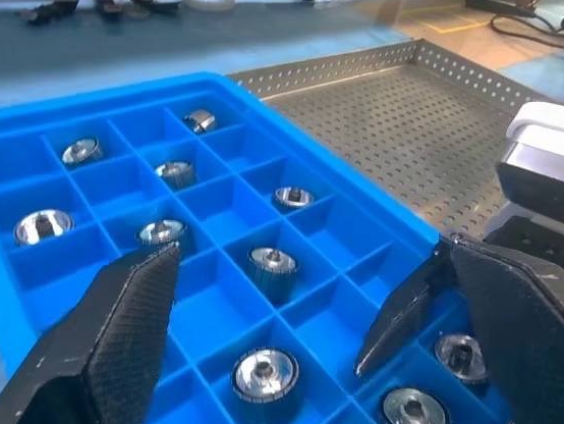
1. Would the surface at <238, 403> be farther from the viewpoint than the surface at <471, 280>? Yes or no?
yes
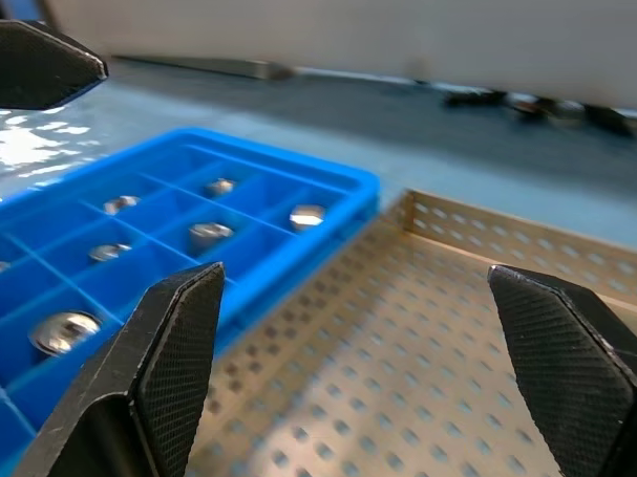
2. Would the surface at <565, 356> be farther from the viewpoint than the surface at <548, 264>? Yes or no?
no
